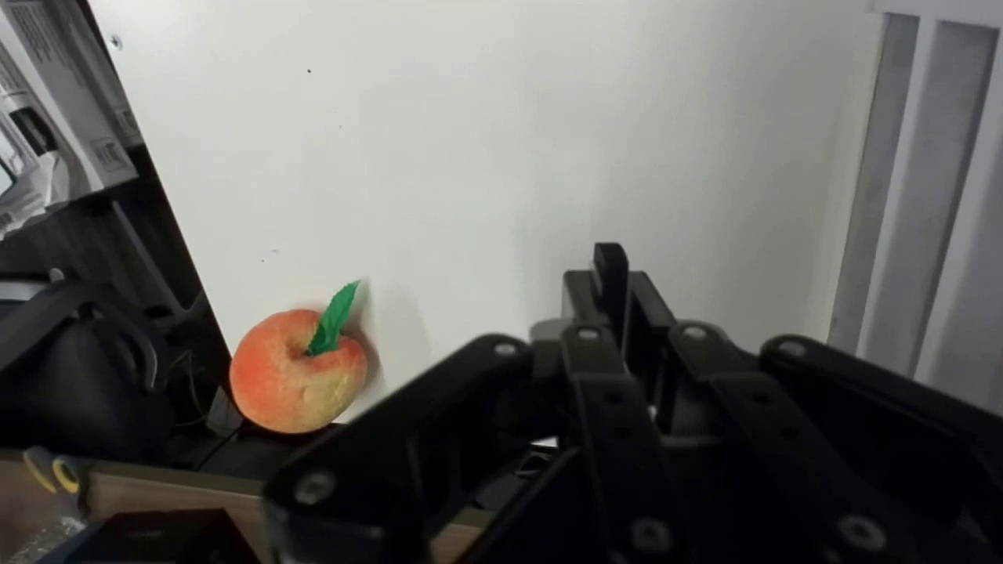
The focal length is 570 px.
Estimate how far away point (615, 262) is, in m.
0.16
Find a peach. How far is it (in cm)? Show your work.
Pixel: (298, 388)
Endpoints: (244, 337), (343, 410)
Span in pixels = sqrt((343 - 244)^2 + (410 - 337)^2) = 123 px
Physical span: about 6.9 cm
Depth = focal length * physical span / span in pixels = 570 * 6.9 / 123 = 32.0 cm
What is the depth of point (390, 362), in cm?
37.0
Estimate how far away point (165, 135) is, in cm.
33.8
